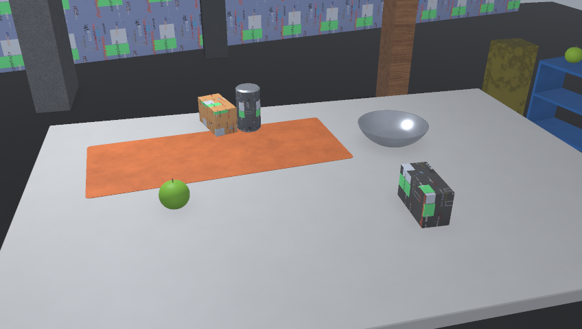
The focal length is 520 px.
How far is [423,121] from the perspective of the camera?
55.55 inches

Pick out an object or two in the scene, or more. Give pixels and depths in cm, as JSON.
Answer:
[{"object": "can", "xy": [248, 107], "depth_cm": 141.3}, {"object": "box", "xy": [217, 114], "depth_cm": 140.0}, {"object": "bowl", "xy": [392, 127], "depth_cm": 145.8}]

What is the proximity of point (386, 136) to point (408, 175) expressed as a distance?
1.144 ft

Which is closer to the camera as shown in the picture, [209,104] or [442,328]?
[209,104]

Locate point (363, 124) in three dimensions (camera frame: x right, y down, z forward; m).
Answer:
(0.197, -0.109, 1.427)

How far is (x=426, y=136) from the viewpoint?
1438 mm

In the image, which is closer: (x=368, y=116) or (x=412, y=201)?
(x=412, y=201)

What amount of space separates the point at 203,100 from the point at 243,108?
127mm

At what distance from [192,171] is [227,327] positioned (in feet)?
1.706

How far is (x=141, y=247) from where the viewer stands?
39.18 inches

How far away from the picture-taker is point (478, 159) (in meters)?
1.317

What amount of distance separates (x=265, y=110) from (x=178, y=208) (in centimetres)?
58.1

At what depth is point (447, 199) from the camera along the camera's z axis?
1.031 metres

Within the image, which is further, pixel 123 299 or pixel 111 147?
pixel 111 147

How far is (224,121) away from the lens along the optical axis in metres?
1.419

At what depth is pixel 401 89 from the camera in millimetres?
2873

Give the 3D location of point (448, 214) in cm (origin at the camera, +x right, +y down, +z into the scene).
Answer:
(31.5, 9.9, 104.9)

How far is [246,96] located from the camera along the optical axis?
4.591 feet
